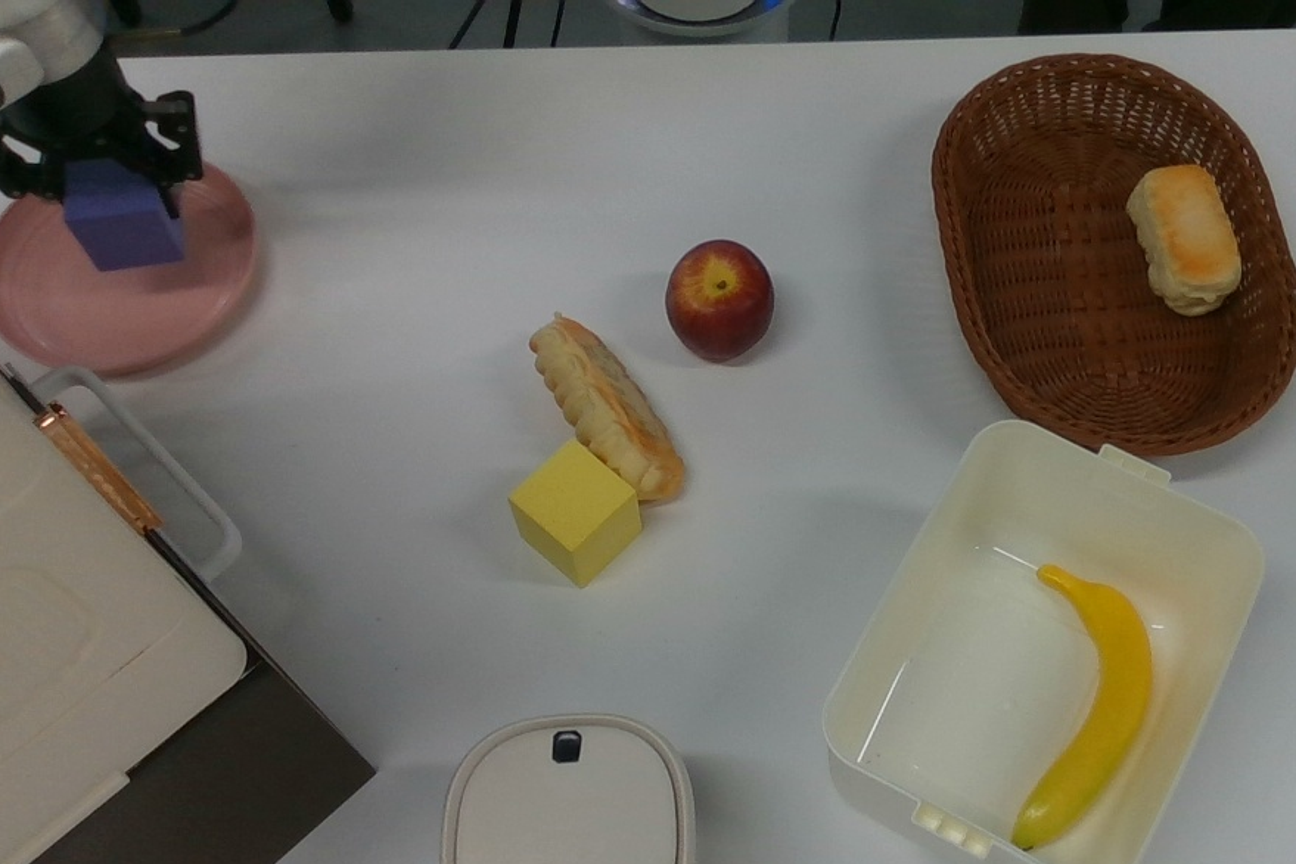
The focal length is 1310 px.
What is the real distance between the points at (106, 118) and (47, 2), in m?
0.10
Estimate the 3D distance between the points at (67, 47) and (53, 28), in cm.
1.6
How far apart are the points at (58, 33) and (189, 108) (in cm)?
12.3
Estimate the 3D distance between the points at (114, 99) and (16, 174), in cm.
11.0
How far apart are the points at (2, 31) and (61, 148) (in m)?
0.13
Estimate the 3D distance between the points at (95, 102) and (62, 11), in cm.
7.5
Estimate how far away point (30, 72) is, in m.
0.72
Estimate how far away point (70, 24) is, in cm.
72.4
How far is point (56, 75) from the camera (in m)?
0.74
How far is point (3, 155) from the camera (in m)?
0.84
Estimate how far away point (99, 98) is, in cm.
78.2
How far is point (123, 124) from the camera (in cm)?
82.6
